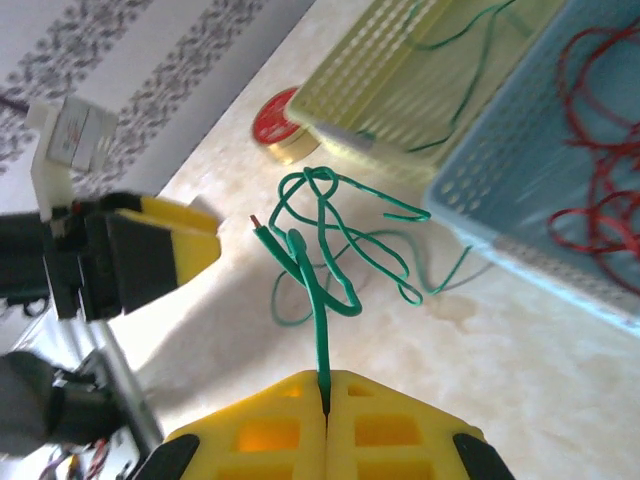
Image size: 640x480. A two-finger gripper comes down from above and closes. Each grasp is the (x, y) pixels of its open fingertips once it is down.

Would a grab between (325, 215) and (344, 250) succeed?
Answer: No

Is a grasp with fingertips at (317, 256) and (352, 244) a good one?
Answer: Yes

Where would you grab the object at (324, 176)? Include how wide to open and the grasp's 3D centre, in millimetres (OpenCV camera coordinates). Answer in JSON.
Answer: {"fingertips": [[313, 229], [356, 235]], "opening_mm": 55, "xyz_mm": [14, -12, 410]}

